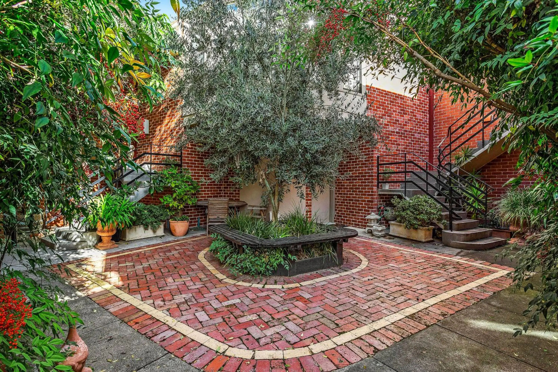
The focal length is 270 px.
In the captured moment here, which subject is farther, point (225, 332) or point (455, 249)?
point (455, 249)

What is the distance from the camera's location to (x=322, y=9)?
3035 mm

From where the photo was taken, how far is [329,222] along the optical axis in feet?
26.2

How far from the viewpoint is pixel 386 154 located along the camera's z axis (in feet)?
25.2

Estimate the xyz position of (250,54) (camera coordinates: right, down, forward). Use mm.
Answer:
(-533, -2431, 4922)

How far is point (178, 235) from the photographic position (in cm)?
666

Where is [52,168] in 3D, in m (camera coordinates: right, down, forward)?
(-1.17, -0.09, 1.38)

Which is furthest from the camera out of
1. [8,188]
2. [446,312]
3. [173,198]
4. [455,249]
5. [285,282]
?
[173,198]

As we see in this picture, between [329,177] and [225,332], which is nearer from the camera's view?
[225,332]

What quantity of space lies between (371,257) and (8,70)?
16.9 ft

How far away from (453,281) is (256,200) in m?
5.47

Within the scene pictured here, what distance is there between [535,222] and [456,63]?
450 centimetres

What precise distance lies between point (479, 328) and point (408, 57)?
8.73 feet

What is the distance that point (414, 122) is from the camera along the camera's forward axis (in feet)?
27.7

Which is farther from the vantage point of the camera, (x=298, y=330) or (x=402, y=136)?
(x=402, y=136)

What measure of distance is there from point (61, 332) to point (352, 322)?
94.0 inches

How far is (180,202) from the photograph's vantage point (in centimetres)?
692

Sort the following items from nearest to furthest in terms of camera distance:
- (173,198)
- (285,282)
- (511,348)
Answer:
(511,348) → (285,282) → (173,198)

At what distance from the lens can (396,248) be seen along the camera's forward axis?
18.7 ft

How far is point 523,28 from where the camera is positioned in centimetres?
181

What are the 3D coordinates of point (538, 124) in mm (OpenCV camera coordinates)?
(1369, -327, 1411)

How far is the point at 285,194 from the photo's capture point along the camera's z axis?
290 inches

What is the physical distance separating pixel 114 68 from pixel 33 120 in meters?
0.71
